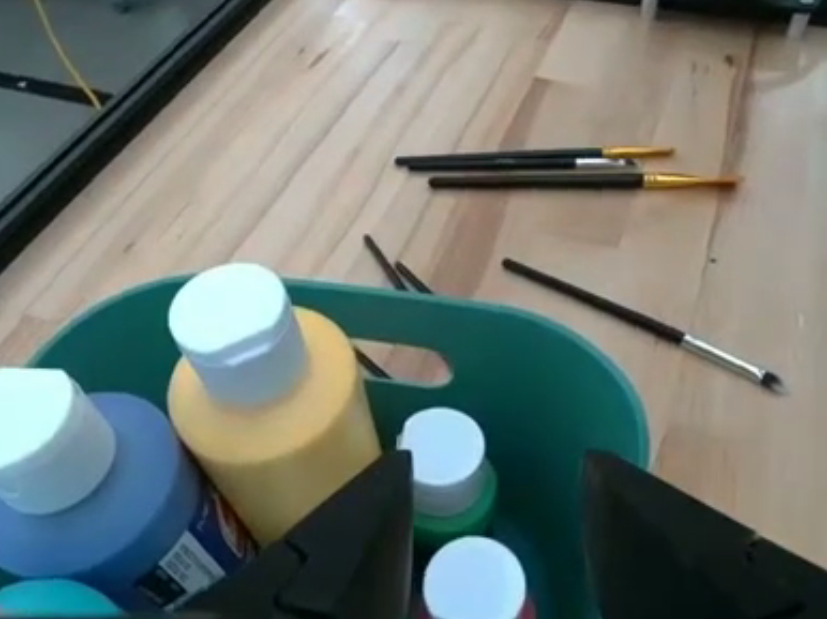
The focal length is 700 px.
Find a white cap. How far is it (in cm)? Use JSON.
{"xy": [28, 435], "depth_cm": 14.0}
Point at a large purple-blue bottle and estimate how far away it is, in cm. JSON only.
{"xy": [99, 512], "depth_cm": 15.6}
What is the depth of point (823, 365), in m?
0.333
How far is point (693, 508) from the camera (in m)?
0.082
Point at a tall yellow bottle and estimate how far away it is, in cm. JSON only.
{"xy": [271, 416], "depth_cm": 16.8}
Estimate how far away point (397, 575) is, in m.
0.089
